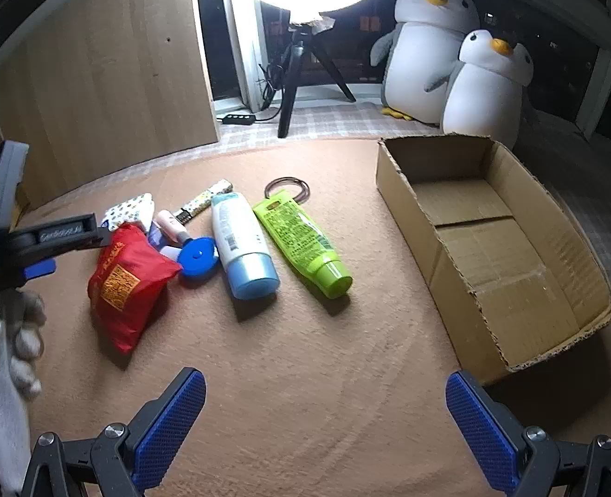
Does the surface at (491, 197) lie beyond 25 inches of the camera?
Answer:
No.
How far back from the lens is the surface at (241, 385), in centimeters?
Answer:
Measured from the camera, the surface at (241, 385) is 20.6 centimeters away.
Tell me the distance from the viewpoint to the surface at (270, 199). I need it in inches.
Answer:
The surface at (270, 199) is at a depth of 13.1 inches.
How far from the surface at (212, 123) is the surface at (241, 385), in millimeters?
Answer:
A string stretched from the surface at (241, 385) to the surface at (212, 123) would measure 410 millimeters.
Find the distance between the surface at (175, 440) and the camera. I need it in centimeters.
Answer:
From the viewpoint of this photo, the surface at (175, 440) is 7.4 centimeters away.
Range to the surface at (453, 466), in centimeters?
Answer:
From the lens, the surface at (453, 466) is about 14.5 centimeters away.
